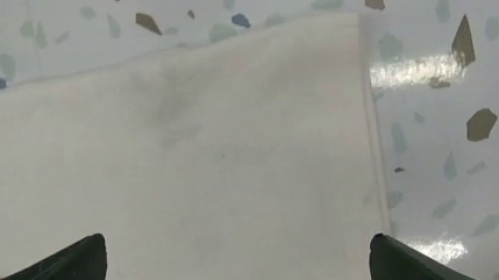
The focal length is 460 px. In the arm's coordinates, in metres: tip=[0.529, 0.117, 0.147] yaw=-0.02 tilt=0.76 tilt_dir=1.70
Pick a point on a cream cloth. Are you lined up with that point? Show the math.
Cream cloth: pixel (220, 164)
Spot straight below the gripper: (269, 194)
Error right in the image ≈ -0.029 m
Error up in the image ≈ 0.017 m
Image right, in the arm's axes = (cos(yaw), sin(yaw)) = (cos(-0.02), sin(-0.02)) = (1.000, -0.020)
Image up, in the arm's axes = (-sin(yaw), cos(yaw)) = (0.020, 1.000)
Move = error right × image right + error up × image up = -0.029 × (1.000, -0.020) + 0.017 × (0.020, 1.000) = (-0.029, 0.018) m
Target = tip + move = (0.529, 0.117) + (-0.029, 0.018) = (0.500, 0.135) m
Length of the move = √((-0.029)² + 0.018²) = 0.034 m
Lined up (within 0.02 m)? 0.034 ≥ 0.02, so no
